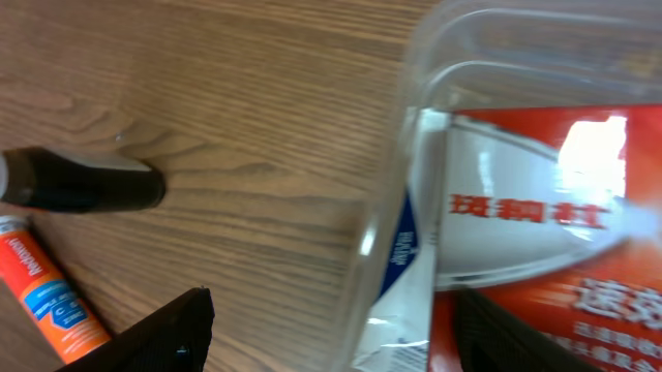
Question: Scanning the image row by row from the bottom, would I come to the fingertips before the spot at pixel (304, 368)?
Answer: No.

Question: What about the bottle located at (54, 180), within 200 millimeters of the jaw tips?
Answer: Yes.

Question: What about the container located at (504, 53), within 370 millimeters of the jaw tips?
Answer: Yes.

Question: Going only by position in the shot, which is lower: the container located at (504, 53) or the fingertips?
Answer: The fingertips.

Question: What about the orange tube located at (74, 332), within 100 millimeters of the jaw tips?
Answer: No.

